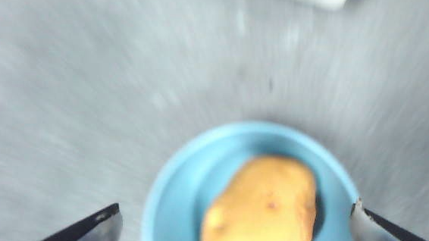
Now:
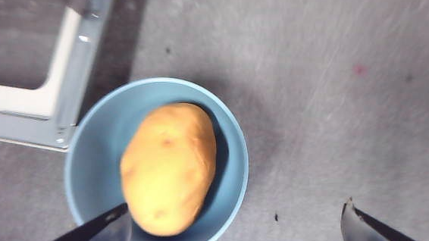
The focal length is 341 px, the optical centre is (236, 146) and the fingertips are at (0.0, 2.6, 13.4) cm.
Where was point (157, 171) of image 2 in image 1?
[254, 238]
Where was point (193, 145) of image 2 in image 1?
[300, 217]
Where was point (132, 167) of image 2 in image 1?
[224, 224]
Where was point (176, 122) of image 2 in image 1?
[286, 185]
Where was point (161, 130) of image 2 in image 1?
[266, 190]
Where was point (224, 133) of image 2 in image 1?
[327, 202]
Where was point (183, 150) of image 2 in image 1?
[289, 221]
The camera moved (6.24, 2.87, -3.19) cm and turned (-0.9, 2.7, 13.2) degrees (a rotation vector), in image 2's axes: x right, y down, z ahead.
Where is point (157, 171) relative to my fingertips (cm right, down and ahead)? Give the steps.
In image 1: (254, 238)
Lens distortion: small
With the camera's turn undone = (254, 238) rotated by (0.9, -2.7, -13.2) degrees = (258, 227)
Parallax in x = 258 - 157 = 101 px
Pixels from centre = 258 - 236 = 22 px
Depth = (focal length * move right - pixels from centre * move ahead) / parallax = (341 * 6.24 - 22 * (-3.19)) / 101 = (2127.84 - (-70.18)) / 101 = 2198.02 / 101 = 21.8 cm
Right of the camera = (x - centre x) * depth / focal length = (157 - 236) * 21.8 / 341 = -5.1 cm
Down from the camera = (y - centre y) * depth / focal length = (171 - 146) * 21.8 / 341 = 1.6 cm
From the fingertips = (right, down, depth) - fingertips = (-5.1, 1.6, 21.8) - (0.0, 2.6, 13.4) = (-5.1, -1.0, 8.4) cm
Between the fingers? no
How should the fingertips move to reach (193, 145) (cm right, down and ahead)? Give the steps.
In image 1: (300, 217)
Lens distortion: small
With the camera's turn undone = (300, 217) rotated by (0.9, -2.7, -13.2) degrees = (297, 196)
Parallax in x = 297 - 193 = 104 px
Pixels from centre = 297 - 236 = 61 px
Depth = (focal length * move right - pixels from centre * move ahead) / parallax = (341 * 6.24 - 61 * (-3.19)) / 104 = (2127.84 - (-194.59)) / 104 = 2322.43 / 104 = 22.3 cm
Right of the camera = (x - centre x) * depth / focal length = (193 - 236) * 22.3 / 341 = -2.8 cm
Down from the camera = (y - centre y) * depth / focal length = (145 - 146) * 22.3 / 341 = -0.1 cm
From the fingertips = (right, down, depth) - fingertips = (-2.8, -0.1, 22.3) - (0.0, 2.6, 13.4) = (-2.8, -2.7, 8.9) cm
Between the fingers? no
